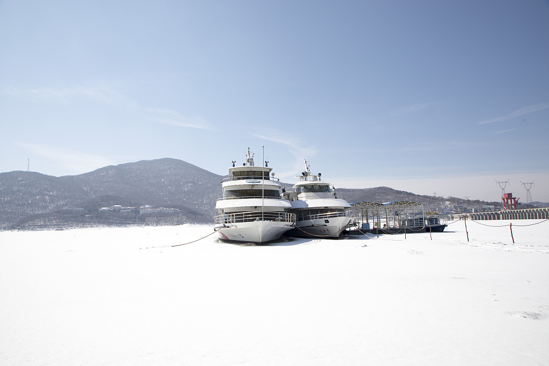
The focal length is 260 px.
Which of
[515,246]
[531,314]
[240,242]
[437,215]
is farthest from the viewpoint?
[437,215]

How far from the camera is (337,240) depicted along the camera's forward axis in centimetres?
2566

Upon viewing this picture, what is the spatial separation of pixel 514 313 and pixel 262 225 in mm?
16915

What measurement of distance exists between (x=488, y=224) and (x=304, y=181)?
62.4 meters

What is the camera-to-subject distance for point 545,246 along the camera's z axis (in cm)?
1730

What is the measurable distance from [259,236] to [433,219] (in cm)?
2887

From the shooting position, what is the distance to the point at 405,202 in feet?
110

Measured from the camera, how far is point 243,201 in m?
23.9

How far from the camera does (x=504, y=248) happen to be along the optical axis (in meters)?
17.1

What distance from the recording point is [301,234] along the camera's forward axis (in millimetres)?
30250

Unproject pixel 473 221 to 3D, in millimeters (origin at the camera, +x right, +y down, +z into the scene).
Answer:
(57697, 11212, 76312)

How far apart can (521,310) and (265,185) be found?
2114cm

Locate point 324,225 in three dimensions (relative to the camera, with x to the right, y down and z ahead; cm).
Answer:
(503, 429, 2664)

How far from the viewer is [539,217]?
76375mm

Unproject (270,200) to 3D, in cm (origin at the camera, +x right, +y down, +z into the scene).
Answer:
(-37, 164, 2430)

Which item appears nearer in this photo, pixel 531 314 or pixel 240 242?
pixel 531 314

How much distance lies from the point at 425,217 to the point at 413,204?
3.71m

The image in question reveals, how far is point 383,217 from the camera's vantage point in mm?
44125

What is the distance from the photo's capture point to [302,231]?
28.8 metres

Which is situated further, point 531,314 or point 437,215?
point 437,215

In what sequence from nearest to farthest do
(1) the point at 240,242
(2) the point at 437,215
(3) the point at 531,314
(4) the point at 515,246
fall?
(3) the point at 531,314 < (4) the point at 515,246 < (1) the point at 240,242 < (2) the point at 437,215

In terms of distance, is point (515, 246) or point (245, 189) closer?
point (515, 246)

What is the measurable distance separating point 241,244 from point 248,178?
7708 mm
